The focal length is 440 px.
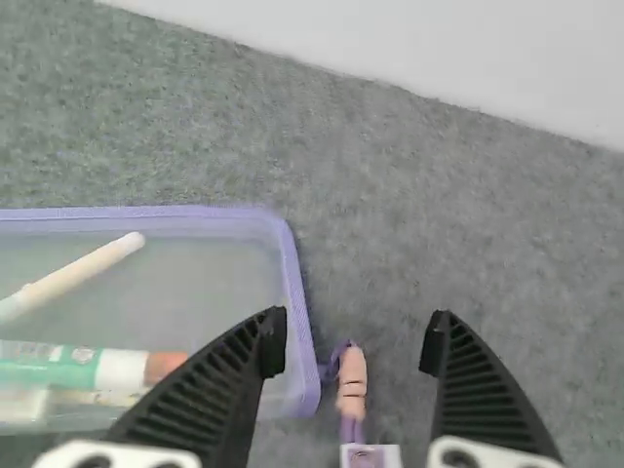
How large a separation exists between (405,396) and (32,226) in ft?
0.811

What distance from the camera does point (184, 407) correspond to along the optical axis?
0.287ft

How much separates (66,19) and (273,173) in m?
0.217

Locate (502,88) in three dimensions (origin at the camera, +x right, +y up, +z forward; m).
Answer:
(0.170, 0.137, 0.414)

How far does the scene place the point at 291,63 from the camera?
1.290 feet

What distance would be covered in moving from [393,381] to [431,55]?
28.4 cm

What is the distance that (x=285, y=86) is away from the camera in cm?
37.7

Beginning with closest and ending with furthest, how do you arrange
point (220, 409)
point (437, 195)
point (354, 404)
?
point (220, 409) → point (354, 404) → point (437, 195)

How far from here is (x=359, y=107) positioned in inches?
15.16

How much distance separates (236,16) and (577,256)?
346 mm

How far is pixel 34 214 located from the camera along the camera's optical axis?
27.1 cm

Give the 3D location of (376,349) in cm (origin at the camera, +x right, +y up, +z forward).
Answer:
(3.5, -7.2, 27.7)

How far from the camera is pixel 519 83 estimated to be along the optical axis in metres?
0.408

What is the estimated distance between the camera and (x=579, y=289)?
0.337 m

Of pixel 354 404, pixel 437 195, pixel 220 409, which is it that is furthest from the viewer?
pixel 437 195

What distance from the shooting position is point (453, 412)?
0.083 m

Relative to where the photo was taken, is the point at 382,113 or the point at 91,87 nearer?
the point at 91,87

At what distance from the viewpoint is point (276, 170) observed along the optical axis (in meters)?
0.331

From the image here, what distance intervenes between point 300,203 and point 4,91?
0.736 feet

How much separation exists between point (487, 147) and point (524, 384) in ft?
0.680

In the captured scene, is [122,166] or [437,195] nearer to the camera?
[122,166]

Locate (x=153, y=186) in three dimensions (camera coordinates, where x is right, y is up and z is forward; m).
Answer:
(-0.114, 0.033, 0.300)

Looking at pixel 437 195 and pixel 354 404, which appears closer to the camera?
pixel 354 404
